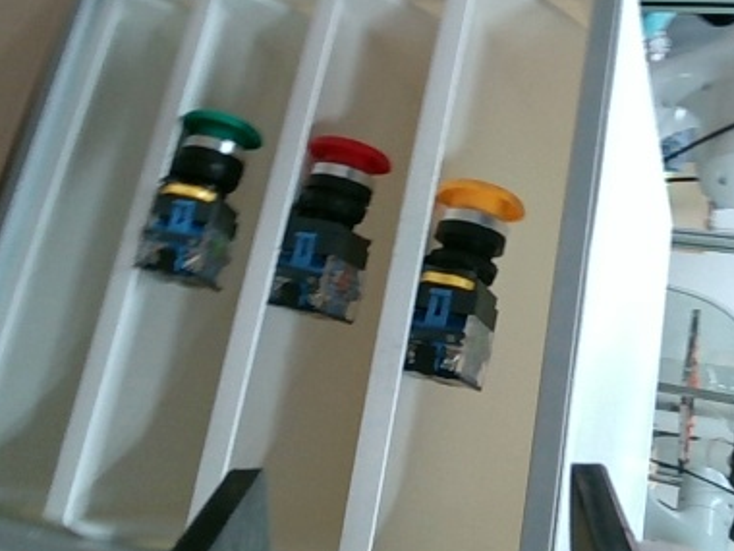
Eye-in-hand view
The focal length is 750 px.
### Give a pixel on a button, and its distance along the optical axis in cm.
462,277, 28.2 centimetres

